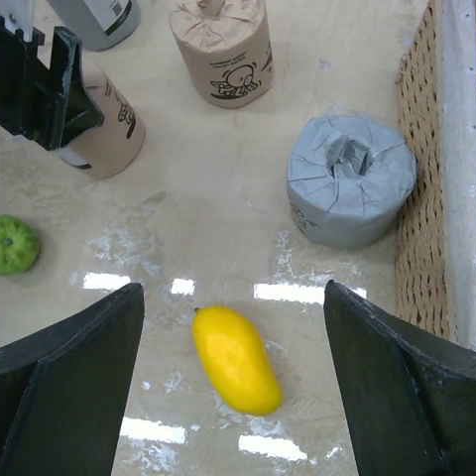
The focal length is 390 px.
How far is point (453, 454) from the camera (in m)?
0.064
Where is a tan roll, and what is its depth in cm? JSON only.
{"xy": [222, 35], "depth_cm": 40.1}
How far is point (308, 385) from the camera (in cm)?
40.3
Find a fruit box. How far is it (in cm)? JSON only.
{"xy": [447, 143], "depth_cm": 27.7}
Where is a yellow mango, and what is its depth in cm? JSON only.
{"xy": [229, 344], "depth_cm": 37.3}
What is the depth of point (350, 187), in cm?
32.9
